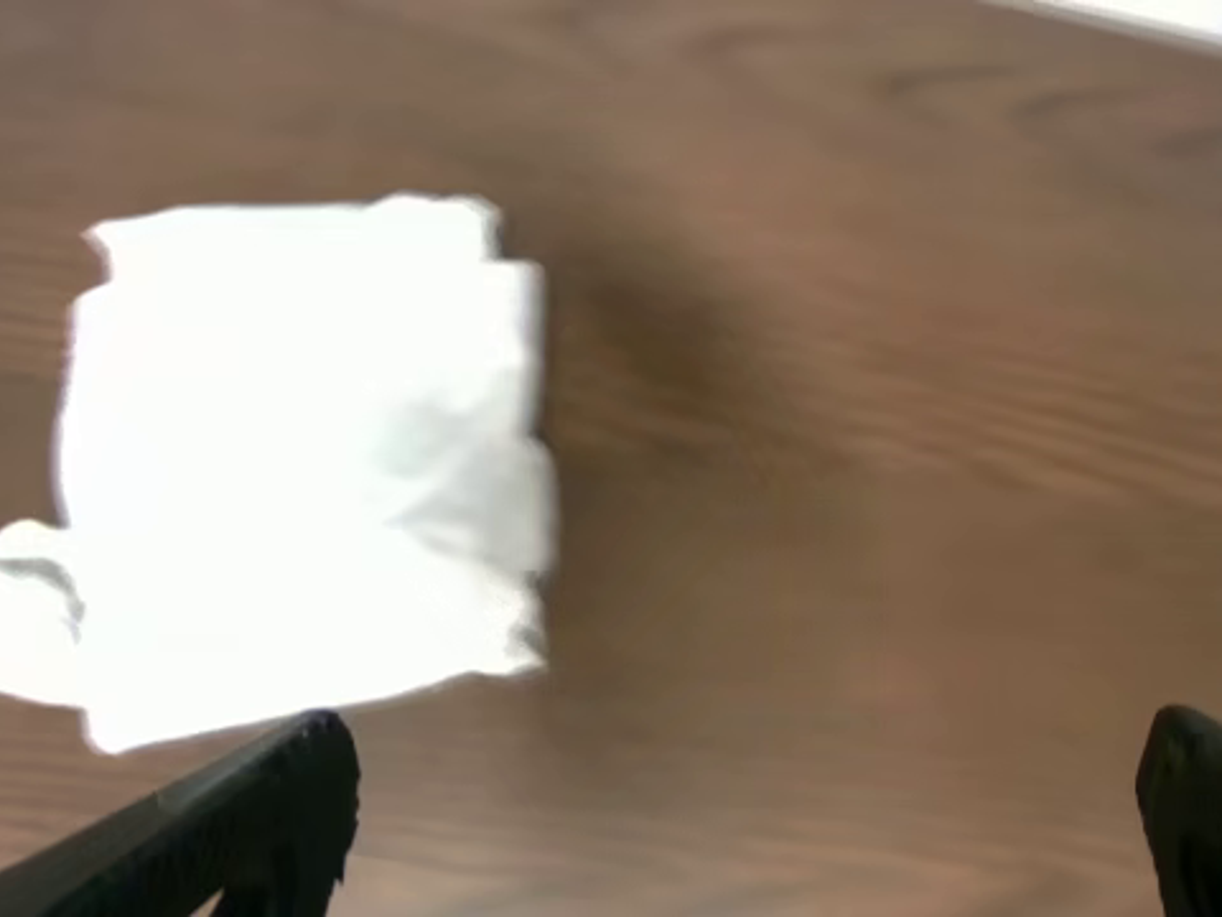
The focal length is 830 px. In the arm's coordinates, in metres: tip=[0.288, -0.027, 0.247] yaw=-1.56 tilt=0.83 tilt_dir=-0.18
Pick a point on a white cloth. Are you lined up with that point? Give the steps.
White cloth: at (296, 559)
Where the gripper would land if it went straight down: (591, 760)
Gap right in the picture: about -0.114 m
Gap up in the picture: about 0.067 m
Picture right, in the arm's axes = (cos(yaw), sin(yaw)) = (cos(-1.56), sin(-1.56)) = (0.011, -1.000)
Picture up, in the arm's axes = (-sin(yaw), cos(yaw)) = (1.000, 0.011)
Move = gap right * picture right + gap up * picture up = -0.114 * (0.011, -1.000) + 0.067 * (1.000, 0.011) = (0.066, 0.115) m
Target = tip + move = (0.288, -0.027) + (0.066, 0.115) = (0.354, 0.088) m
Length of the move = sqrt(0.066^2 + 0.115^2) = 0.133 m
Lined up (within 0.02 m)? 0.133 >= 0.02, so no
